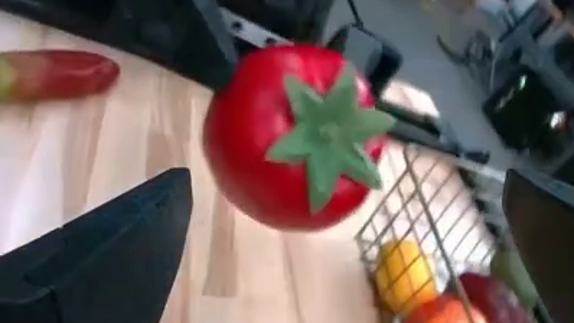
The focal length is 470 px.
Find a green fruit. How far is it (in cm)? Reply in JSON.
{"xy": [508, 268], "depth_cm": 56.3}
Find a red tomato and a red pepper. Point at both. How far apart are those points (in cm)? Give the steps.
Red tomato: at (251, 117), depth ≈ 15.4 cm
Red pepper: at (26, 75), depth ≈ 39.3 cm
Offset across the image ≈ 22.5 cm
Depth offset = 39.3 − 15.4 = 23.9 cm
Straight-line distance = √(offset across the image² + depth offset²) = √(22.5² + 23.9²) = 32.8 cm
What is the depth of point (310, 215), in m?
0.16
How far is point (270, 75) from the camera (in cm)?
15.9
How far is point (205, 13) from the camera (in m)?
0.18
